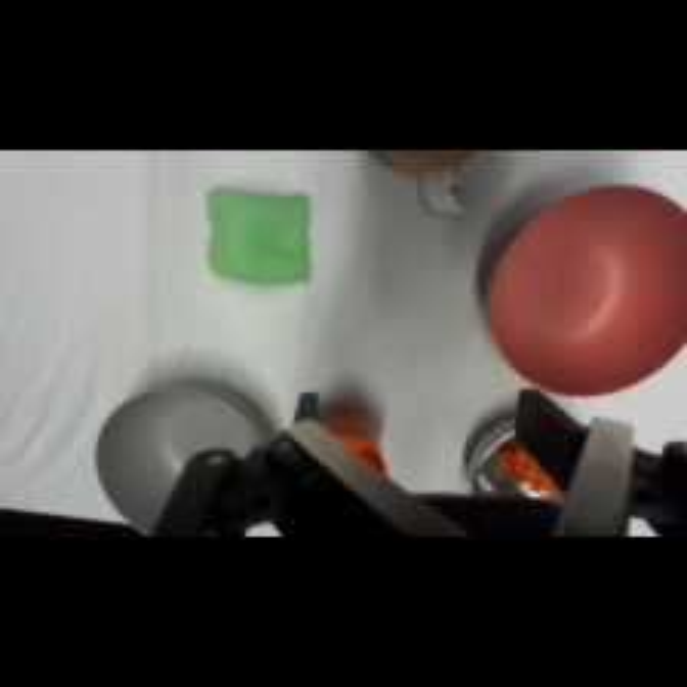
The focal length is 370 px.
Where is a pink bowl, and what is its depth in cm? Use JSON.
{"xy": [590, 299], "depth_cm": 35.4}
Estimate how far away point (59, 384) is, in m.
0.405
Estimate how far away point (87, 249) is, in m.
0.365
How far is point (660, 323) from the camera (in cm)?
32.4
